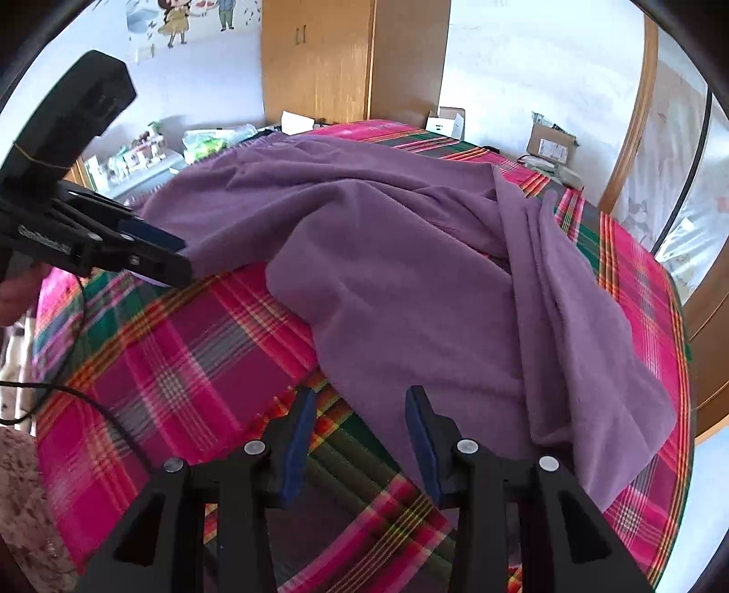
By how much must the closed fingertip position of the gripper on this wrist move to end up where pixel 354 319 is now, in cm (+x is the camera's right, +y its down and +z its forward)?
(-0.5, -3.6, 1.7)

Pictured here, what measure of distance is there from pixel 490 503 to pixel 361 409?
0.278ft

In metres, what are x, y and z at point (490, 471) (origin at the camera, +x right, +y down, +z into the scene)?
(0.035, 0.042, 0.063)

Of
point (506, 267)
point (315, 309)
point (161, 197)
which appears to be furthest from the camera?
point (161, 197)

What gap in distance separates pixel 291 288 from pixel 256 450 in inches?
3.72

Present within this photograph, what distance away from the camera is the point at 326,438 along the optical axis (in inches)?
4.87

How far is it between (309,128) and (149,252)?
0.646 m

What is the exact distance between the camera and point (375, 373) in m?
0.138

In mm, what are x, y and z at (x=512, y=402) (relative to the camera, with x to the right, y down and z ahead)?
(78, 43, 125)

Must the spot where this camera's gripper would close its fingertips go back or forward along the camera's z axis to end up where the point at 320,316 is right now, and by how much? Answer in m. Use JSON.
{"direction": "forward", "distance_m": 0.022}

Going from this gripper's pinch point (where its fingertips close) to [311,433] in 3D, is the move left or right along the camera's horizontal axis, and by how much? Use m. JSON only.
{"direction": "left", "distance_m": 0.020}

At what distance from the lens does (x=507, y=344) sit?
5.66 inches

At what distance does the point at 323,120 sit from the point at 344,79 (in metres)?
0.244

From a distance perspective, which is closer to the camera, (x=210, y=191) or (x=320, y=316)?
(x=320, y=316)

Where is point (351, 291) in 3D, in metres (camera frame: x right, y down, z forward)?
(-0.005, -0.015, 0.149)

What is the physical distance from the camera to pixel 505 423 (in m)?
0.120

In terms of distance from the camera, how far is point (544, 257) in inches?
5.67

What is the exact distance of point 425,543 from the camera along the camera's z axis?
0.303ft

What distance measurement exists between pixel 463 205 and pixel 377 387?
0.592 feet

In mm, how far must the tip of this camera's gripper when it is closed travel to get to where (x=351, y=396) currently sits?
8

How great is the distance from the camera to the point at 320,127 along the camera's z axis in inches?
35.07

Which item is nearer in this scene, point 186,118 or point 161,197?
point 161,197

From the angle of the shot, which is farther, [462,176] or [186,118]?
[186,118]

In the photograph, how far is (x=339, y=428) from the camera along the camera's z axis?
0.127 m

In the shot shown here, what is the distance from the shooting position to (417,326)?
148mm

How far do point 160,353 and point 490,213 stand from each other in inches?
10.61

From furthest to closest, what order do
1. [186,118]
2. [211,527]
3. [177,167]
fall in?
[186,118] → [177,167] → [211,527]
